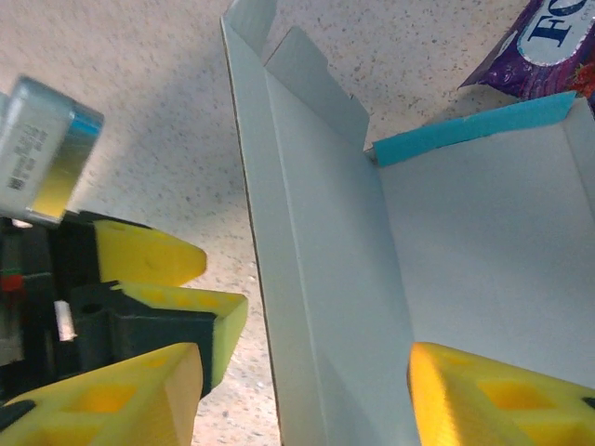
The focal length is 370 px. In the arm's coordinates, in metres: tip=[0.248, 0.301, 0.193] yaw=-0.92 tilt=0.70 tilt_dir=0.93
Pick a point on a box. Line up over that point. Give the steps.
Box: at (457, 245)
Where the gripper would land: (327, 345)
Offset right in the picture ≈ 0.072 m
Offset up in the picture ≈ 0.055 m
Picture right, in the arm's axes = (cos(yaw), sin(yaw)) = (cos(-0.92), sin(-0.92)) = (0.606, -0.796)
Picture up, in the arm's axes = (-sin(yaw), cos(yaw)) = (0.796, 0.606)
Move = offset right · picture right + offset up · picture up = 0.072 · (0.606, -0.796) + 0.055 · (0.796, 0.606) = (0.087, -0.024) m
New position = tip + move = (0.248, 0.301) + (0.087, -0.024) = (0.335, 0.277) m
Distance to move = √(0.087² + (-0.024)²) = 0.090 m
Lined up before moving (within 0.02 m)? 0.090 ≥ 0.02, so no
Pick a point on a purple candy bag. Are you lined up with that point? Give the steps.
Purple candy bag: at (544, 56)
Where the gripper would land: (327, 345)
Offset right in the picture ≈ 0.126 m
Offset up in the picture ≈ 0.167 m
Picture right, in the arm's axes = (cos(yaw), sin(yaw)) = (cos(-0.92), sin(-0.92)) = (0.606, -0.796)
Picture up, in the arm's axes = (-sin(yaw), cos(yaw)) = (0.796, 0.606)
Move = offset right · picture right + offset up · picture up = 0.126 · (0.606, -0.796) + 0.167 · (0.796, 0.606) = (0.209, 0.001) m
New position = tip + move = (0.248, 0.301) + (0.209, 0.001) = (0.457, 0.302) m
Distance to move = √(0.209² + 0.001²) = 0.209 m
Lined up (within 0.02 m)? 0.209 ≥ 0.02, so no
